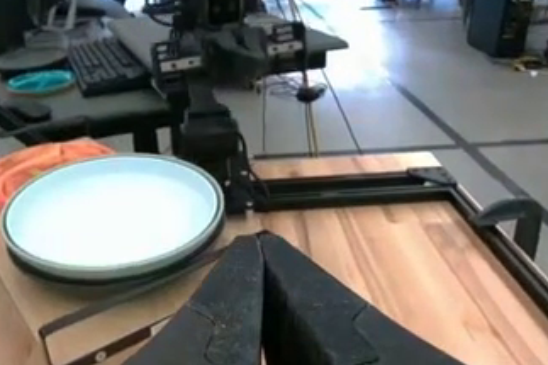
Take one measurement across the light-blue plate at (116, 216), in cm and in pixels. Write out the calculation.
Physical span: about 18.8 cm
Opposite edges: (4, 232), (223, 205)
Apparent span = sqrt((223 - 4)^2 + (232 - 205)^2) = 221 px
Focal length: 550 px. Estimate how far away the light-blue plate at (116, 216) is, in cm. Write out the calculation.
Distance = focal length * physical span / apparent span = 550 * 18.8 / 221 = 46.8 cm
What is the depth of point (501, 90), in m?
3.892
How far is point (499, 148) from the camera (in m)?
3.033
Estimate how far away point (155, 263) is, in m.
0.420
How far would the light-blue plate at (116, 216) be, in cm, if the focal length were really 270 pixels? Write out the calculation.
Distance = focal length * physical span / apparent span = 270 * 18.8 / 221 = 23.0 cm
